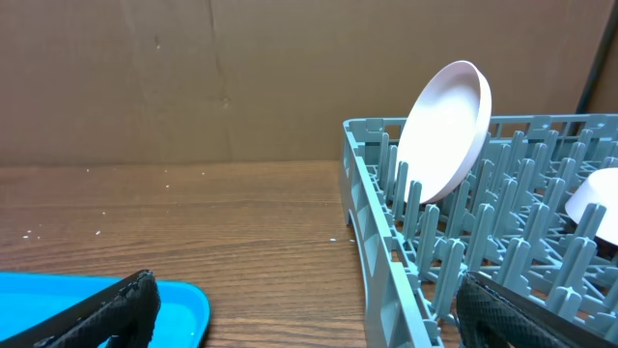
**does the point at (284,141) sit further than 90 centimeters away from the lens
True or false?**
False

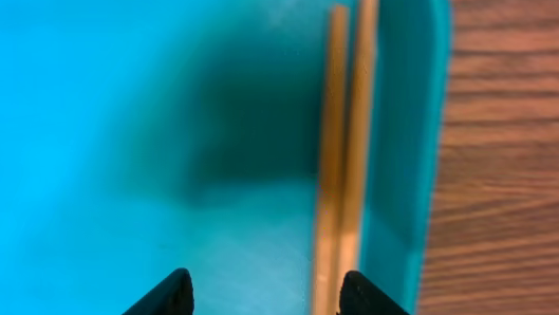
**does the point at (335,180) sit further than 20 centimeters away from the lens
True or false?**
False

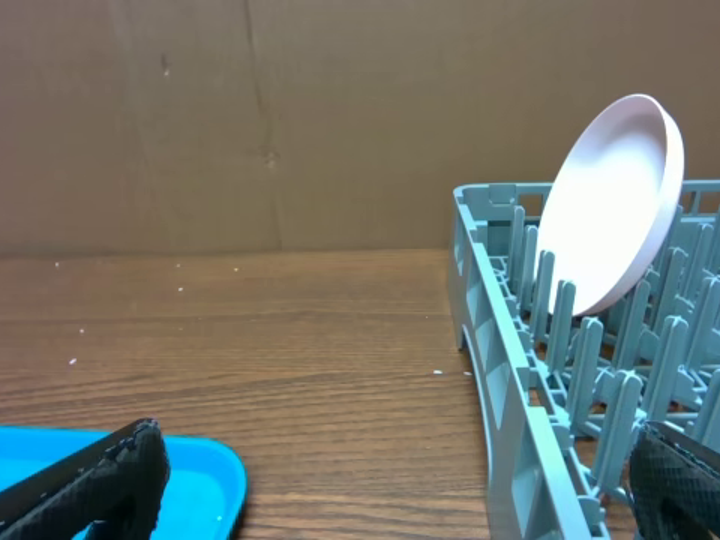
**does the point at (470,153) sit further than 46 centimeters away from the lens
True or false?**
True

